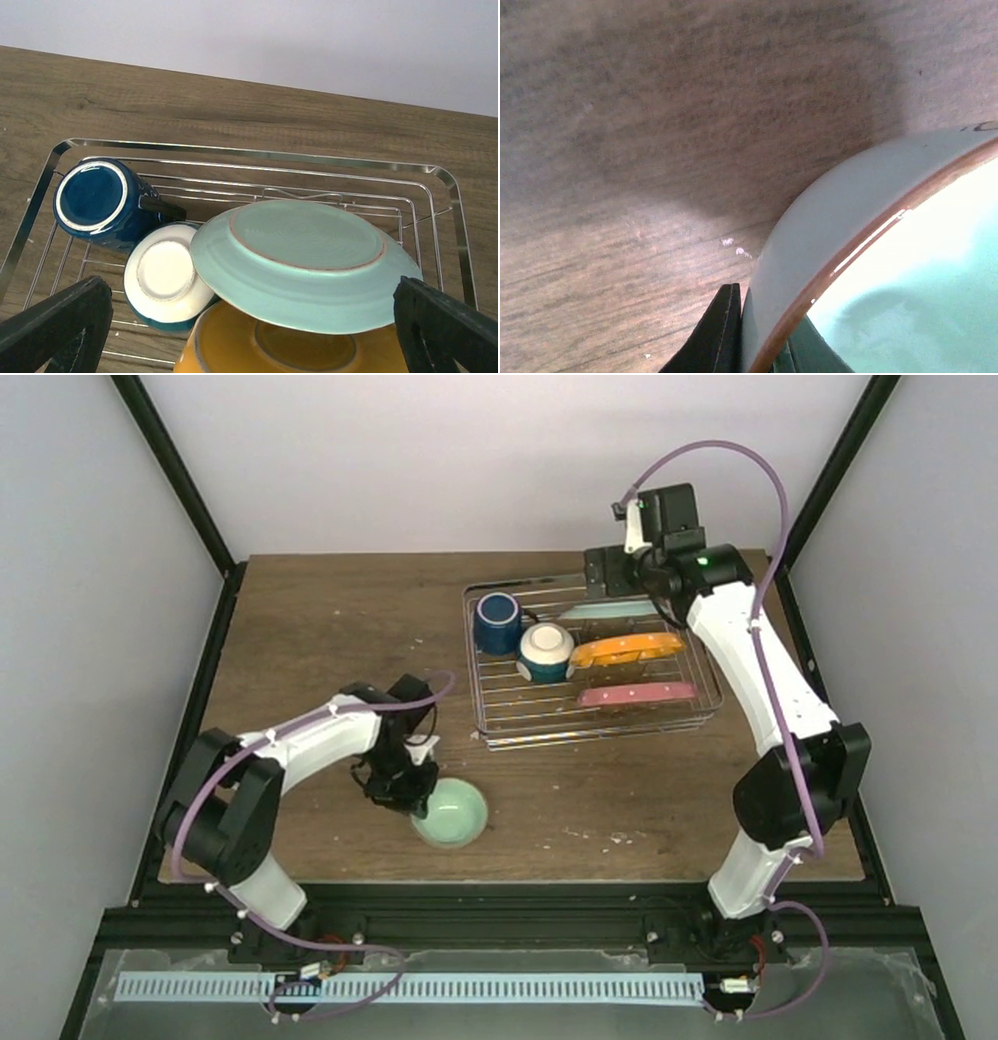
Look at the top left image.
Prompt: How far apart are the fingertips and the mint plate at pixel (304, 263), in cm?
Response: Around 12.7 cm

